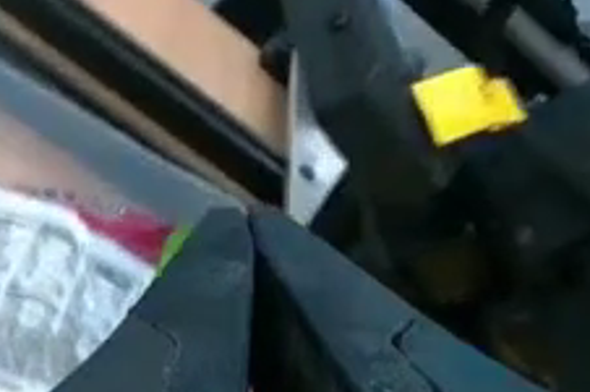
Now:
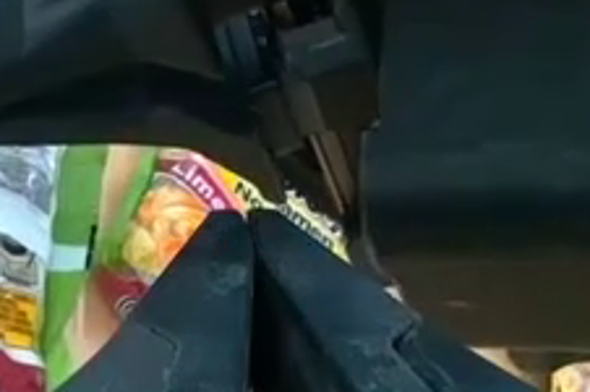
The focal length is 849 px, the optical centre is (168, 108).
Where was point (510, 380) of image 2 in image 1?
on the gripper
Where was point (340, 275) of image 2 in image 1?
on the gripper
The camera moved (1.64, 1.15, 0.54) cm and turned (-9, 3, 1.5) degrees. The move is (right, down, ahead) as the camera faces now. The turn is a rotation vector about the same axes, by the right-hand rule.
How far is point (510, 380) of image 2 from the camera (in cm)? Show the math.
Same point in image 1: it moves with the camera, so can't triangulate
Depth ≈ 6.4 cm
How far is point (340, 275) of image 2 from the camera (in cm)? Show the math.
Same point in image 1: it moves with the camera, so can't triangulate
Depth ≈ 8.4 cm
